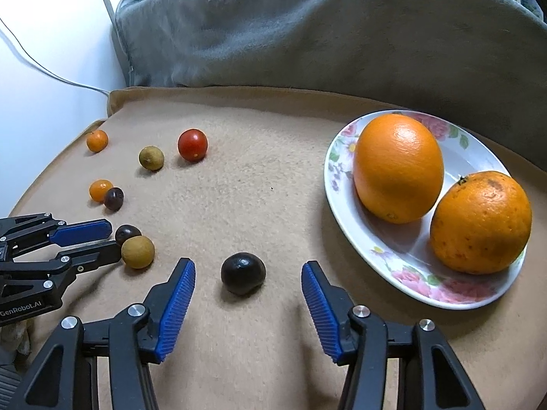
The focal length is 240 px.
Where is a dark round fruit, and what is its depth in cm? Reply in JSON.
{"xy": [244, 272], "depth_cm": 13.2}
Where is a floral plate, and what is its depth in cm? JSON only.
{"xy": [335, 170], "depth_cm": 15.5}
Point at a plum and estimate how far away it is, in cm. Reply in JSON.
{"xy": [127, 233], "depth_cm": 17.3}
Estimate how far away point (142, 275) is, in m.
0.16
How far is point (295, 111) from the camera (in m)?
0.25
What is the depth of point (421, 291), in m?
0.09
